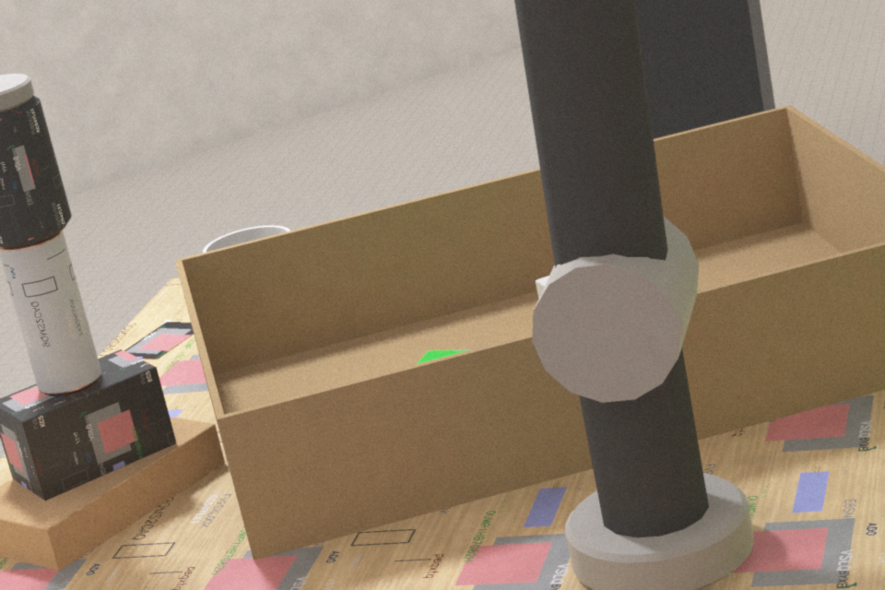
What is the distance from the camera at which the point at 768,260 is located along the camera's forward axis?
1.972m

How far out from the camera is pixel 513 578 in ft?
4.937

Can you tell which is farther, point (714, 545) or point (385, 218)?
point (385, 218)

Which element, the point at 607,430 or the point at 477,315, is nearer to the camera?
the point at 607,430

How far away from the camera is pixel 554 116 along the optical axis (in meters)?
1.349

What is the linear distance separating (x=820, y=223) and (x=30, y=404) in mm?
762

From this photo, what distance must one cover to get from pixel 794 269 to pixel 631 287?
0.991 feet

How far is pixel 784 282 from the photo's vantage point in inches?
64.02

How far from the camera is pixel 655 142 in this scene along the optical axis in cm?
199.2

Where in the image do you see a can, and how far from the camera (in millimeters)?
(52,315), 1679 millimeters

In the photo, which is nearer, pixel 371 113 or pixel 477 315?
pixel 477 315

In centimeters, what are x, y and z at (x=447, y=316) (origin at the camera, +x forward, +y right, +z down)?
(200.0, 0.5, 2.0)

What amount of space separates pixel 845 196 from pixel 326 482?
0.588 meters

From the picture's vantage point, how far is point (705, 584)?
56.49 inches

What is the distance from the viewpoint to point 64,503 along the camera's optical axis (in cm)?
168.5

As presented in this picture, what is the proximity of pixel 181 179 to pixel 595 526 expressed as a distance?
368.8cm

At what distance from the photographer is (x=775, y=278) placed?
162.4 centimetres

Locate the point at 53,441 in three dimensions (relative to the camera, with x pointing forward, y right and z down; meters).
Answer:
(1.690, -0.311, 0.117)
